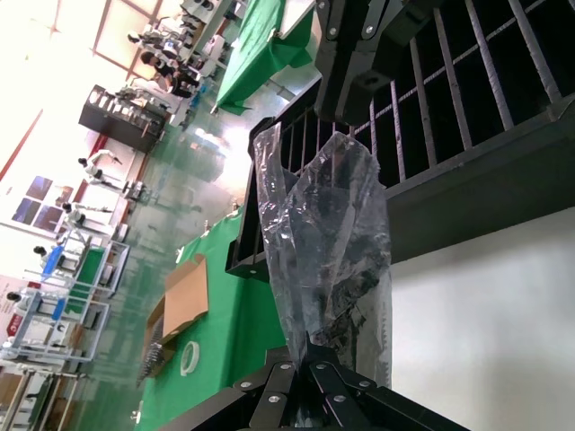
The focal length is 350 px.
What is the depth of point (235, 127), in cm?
404.2
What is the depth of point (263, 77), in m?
1.763
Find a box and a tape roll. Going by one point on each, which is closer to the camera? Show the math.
Box: at (182, 304), depth ≈ 114.1 cm
Tape roll: at (189, 364), depth ≈ 101.1 cm
Depths: 101.1 < 114.1
Closer: tape roll
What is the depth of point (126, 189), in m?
7.496
